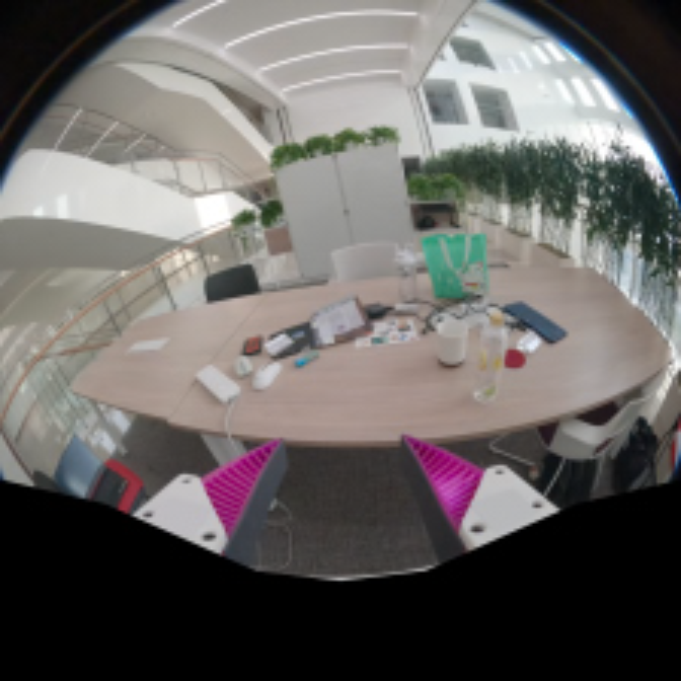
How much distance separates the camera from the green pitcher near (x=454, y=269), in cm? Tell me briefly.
I'd estimate 94.0 cm.
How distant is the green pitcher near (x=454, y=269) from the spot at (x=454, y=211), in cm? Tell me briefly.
Around 275.6 cm.
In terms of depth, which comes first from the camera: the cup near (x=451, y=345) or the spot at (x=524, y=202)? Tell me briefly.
That's the cup near (x=451, y=345).
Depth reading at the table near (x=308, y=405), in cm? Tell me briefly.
Close to 68.1 cm.
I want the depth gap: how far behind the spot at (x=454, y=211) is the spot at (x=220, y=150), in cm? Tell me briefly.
Around 146.0 cm deeper.
